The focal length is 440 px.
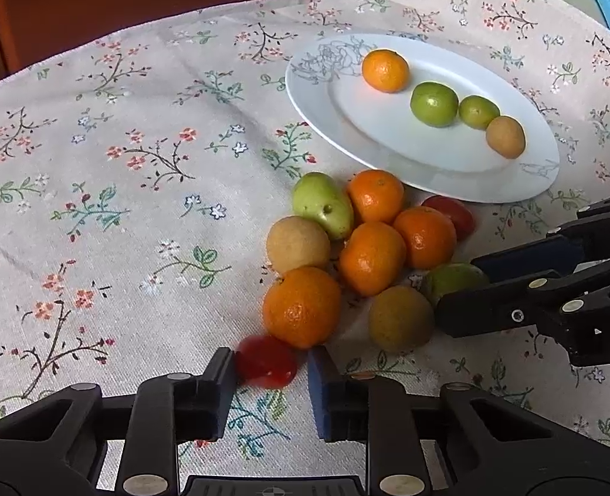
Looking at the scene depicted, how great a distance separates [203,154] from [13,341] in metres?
0.143

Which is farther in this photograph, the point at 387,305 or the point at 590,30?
the point at 590,30

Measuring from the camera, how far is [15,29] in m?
0.243

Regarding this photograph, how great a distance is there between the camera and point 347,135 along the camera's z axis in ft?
0.804

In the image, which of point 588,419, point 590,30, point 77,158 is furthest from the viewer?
point 590,30

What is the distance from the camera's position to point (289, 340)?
0.518 ft

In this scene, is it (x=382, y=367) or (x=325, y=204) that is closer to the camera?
(x=382, y=367)

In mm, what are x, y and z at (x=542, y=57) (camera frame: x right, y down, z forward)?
(239, -188, 359)

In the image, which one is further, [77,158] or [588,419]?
[77,158]

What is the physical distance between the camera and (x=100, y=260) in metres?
0.188

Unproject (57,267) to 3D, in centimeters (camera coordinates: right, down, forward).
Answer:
(-11.6, 0.9, 18.2)

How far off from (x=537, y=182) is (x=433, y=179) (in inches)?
3.02

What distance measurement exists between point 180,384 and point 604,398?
0.197m

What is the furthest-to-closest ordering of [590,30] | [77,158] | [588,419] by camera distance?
1. [590,30]
2. [77,158]
3. [588,419]

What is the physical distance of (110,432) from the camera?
0.283 ft

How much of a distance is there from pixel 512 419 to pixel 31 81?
0.346 metres

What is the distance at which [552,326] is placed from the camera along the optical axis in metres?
0.121

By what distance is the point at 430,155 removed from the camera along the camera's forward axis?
0.847ft

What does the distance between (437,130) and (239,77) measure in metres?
0.142

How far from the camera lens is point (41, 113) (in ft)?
0.817

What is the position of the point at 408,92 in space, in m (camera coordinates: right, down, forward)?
(0.078, -0.115, 0.305)

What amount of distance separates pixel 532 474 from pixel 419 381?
0.378 ft

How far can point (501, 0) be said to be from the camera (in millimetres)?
358
